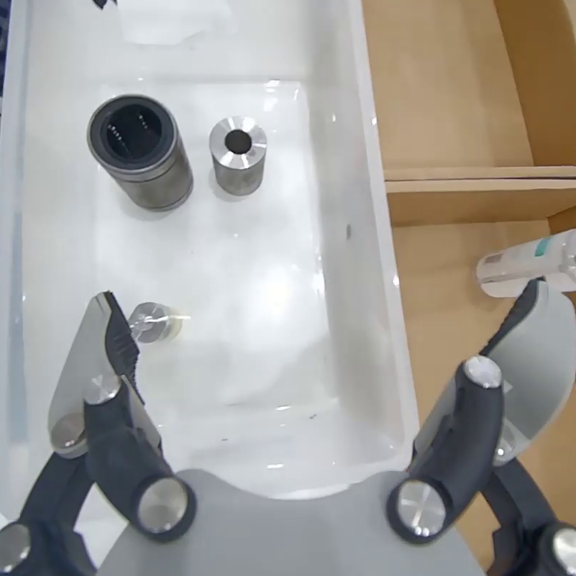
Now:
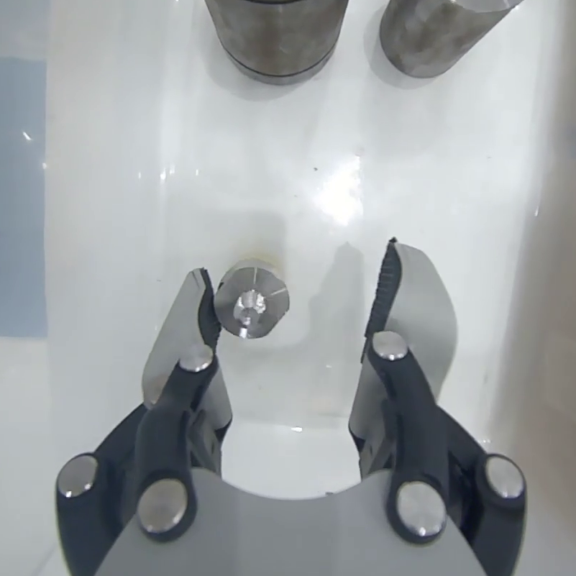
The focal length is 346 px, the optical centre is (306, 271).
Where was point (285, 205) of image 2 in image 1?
[176, 275]
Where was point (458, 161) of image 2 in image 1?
[274, 233]
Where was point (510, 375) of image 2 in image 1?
[337, 351]
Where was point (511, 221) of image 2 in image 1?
[314, 260]
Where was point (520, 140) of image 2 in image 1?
[307, 216]
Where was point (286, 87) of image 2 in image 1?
[167, 211]
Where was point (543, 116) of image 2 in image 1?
[316, 201]
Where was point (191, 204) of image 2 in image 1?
[118, 284]
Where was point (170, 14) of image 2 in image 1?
[97, 184]
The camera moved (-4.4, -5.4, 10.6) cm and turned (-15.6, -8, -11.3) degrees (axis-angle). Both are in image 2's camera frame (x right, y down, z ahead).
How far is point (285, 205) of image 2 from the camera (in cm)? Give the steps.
Match in image 1: (176, 275)
Lens distortion: small
Without the rotation = (176, 275) rotated by (15.6, 8, 11.3) degrees = (235, 160)
Shift in x = 235 − 285 = -50 px
Pixels from centre = 235 − 306 = -71 px
Depth = (focal length × move right − pixels from centre × move ahead) / shift = (346 × (-4.4) − (-71) × 10.6) / (-50) = (-1522.4 − (-752.6)) / (-50) = -769.8 / (-50) = 15.4 cm
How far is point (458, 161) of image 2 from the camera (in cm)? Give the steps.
Match in image 1: (274, 233)
Lens distortion: small
Without the rotation = (274, 233) rotated by (15.6, 8, 11.3) degrees = (340, 132)
Shift in x = 340 − 458 = -118 px
Pixels from centre = 340 − 306 = 34 px
Depth = (focal length × move right − pixels from centre × move ahead) / shift = (346 × (-4.4) − 34 × 10.6) / (-118) = (-1522.4 − 360.4) / (-118) = -1882.8 / (-118) = 16.0 cm
